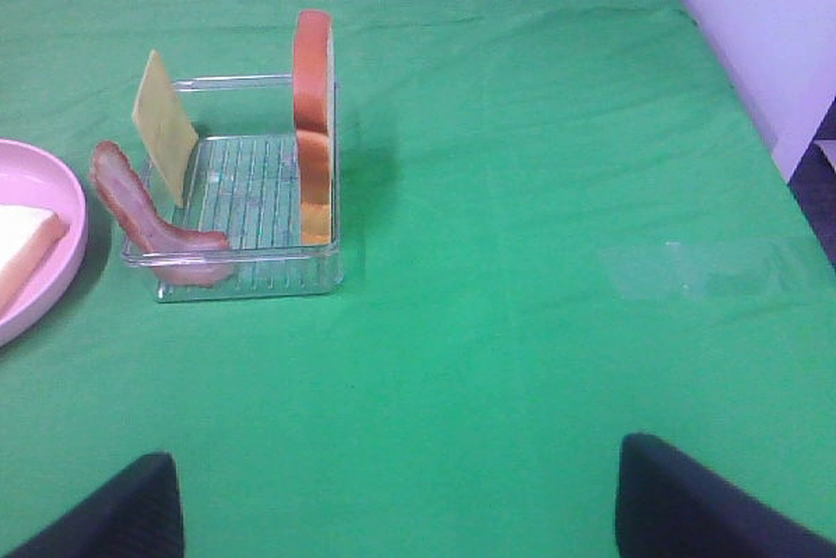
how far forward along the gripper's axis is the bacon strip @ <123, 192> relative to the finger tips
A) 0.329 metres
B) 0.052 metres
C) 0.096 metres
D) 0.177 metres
A)

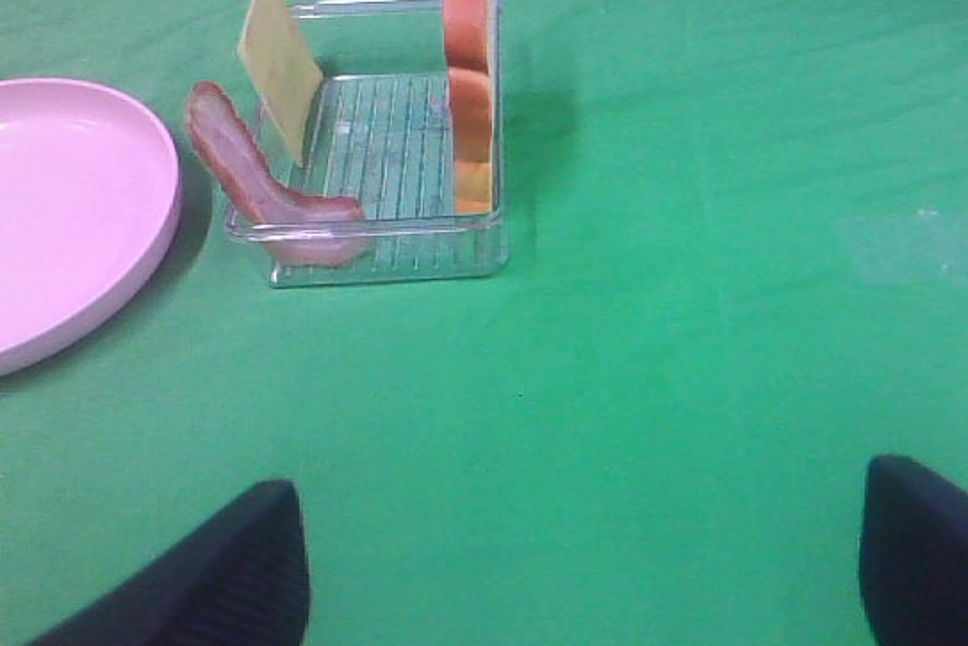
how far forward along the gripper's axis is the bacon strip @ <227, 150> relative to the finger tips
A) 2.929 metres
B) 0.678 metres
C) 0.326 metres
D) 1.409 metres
C)

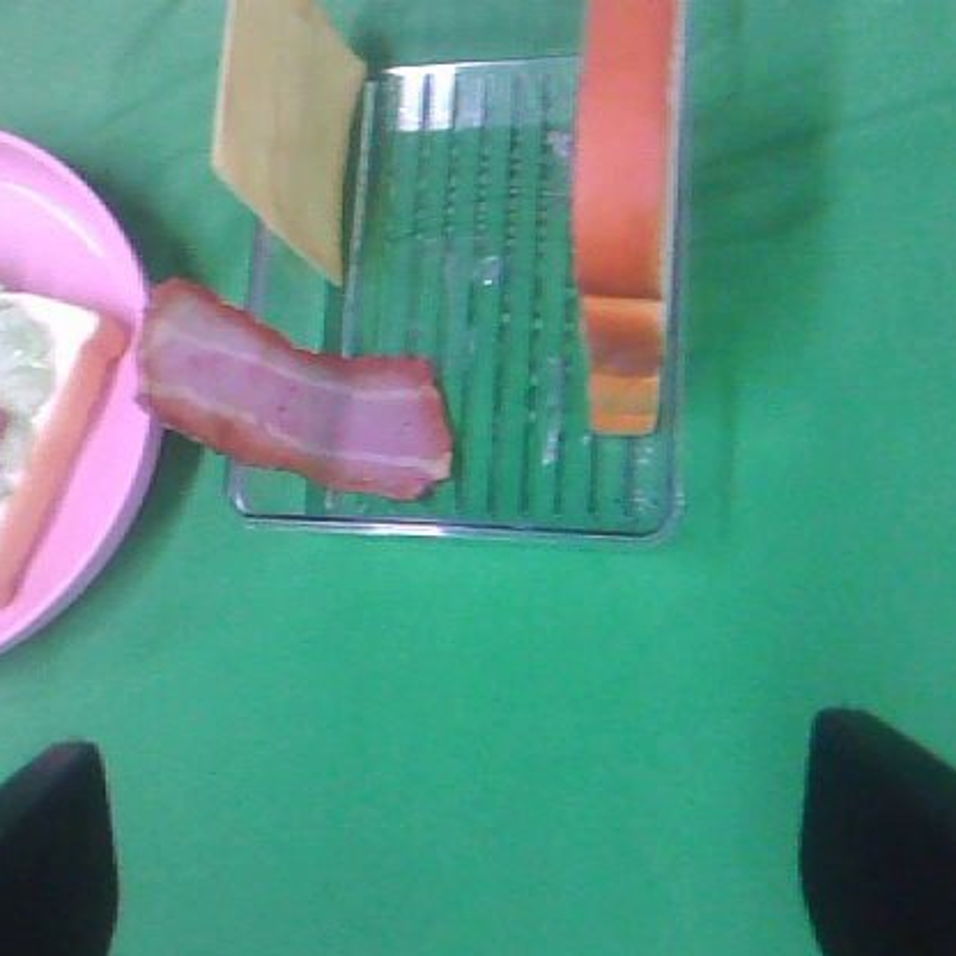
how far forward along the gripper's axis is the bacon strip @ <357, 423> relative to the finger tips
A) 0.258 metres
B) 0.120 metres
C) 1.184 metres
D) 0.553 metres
A)

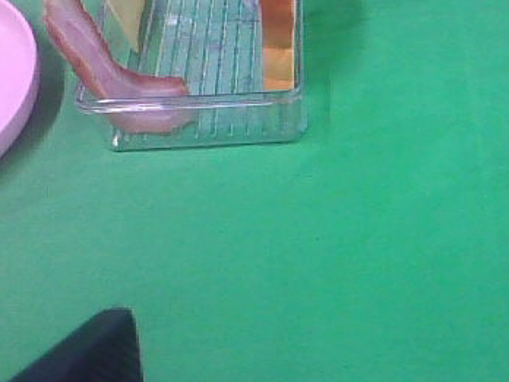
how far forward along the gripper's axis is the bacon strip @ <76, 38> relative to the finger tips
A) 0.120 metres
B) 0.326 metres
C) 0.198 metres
B)

